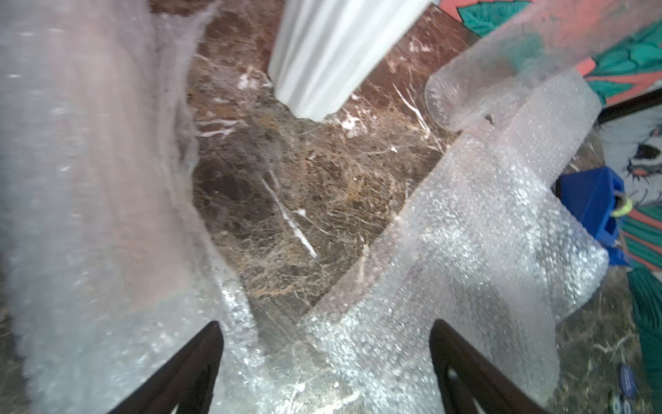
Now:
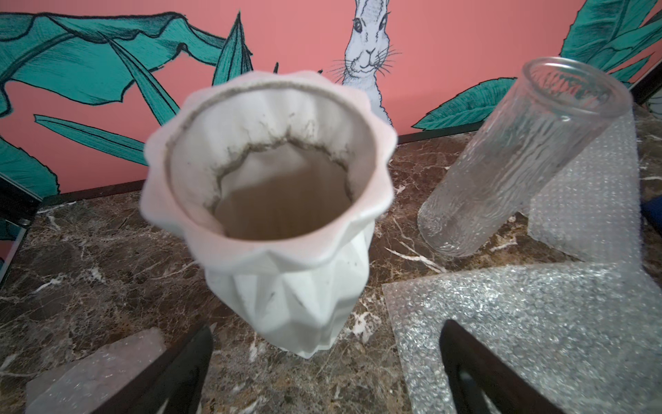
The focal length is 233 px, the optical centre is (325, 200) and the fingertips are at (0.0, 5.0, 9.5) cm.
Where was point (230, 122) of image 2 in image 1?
out of view
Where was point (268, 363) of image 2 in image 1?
[256, 99]
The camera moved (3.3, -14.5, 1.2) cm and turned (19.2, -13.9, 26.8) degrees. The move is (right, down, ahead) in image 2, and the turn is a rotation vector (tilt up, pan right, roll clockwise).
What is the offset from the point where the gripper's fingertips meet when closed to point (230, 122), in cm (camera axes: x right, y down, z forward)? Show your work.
Match in image 1: out of view, so can't triangulate
Depth by eye ≈ 8.5 cm
Right of the camera ≈ -3.5 cm
Down from the camera ≈ -2.7 cm
From the fingertips = (right, down, depth) − fingertips = (-3.5, -2.7, 8.5) − (0.0, 5.0, 9.5) = (-3.5, -7.7, -1.0) cm
Is that point where the fingertips would close? no
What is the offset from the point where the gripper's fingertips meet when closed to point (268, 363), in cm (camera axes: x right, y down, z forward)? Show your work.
Match in image 1: (256, 99)
Lens distortion: small, but non-square pixels can throw off triangulation
Depth by eye ≈ 24.0 cm
Right of the camera ≈ -5.9 cm
Down from the camera ≈ 15.7 cm
From the fingertips = (right, down, depth) − fingertips = (-5.9, 15.7, 24.0) − (0.0, 5.0, 9.5) = (-5.9, 10.7, 14.5) cm
Is that point where the fingertips would close? no
